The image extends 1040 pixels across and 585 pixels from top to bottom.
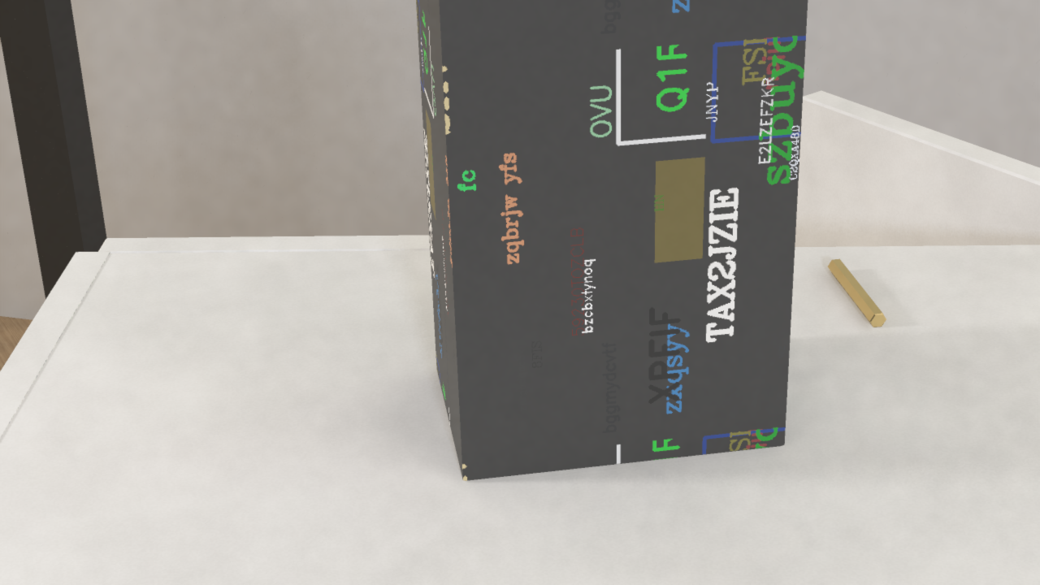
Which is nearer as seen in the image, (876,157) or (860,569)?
(860,569)

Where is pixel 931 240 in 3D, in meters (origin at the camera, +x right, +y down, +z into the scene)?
(0.181, -0.023, 0.733)

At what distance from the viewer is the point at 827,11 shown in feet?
10.05

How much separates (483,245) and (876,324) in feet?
0.57

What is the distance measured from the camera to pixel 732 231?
46.8 cm

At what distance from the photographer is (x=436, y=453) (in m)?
0.51

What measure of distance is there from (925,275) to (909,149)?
13.7 cm

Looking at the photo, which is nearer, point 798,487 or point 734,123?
point 734,123

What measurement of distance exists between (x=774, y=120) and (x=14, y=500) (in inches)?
9.64

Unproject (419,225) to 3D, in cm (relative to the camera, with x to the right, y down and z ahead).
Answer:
(-21.1, -14.1, 350.3)

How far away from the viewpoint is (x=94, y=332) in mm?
581

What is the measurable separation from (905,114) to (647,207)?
275.0 centimetres

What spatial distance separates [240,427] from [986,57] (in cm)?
270.5

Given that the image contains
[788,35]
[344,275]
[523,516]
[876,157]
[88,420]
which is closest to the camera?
[788,35]

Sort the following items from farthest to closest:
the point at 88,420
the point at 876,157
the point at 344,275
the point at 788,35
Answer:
the point at 876,157 → the point at 344,275 → the point at 88,420 → the point at 788,35

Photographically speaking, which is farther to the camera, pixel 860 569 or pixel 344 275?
pixel 344 275

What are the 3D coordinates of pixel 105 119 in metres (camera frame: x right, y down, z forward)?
(-0.895, -0.374, 3.602)

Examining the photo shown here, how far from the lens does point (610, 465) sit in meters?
0.50

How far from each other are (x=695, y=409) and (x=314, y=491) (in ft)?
0.38

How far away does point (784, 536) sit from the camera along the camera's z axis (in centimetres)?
46.2

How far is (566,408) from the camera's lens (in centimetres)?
48.5

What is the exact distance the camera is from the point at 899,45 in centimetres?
305.3

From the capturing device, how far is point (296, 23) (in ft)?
11.06
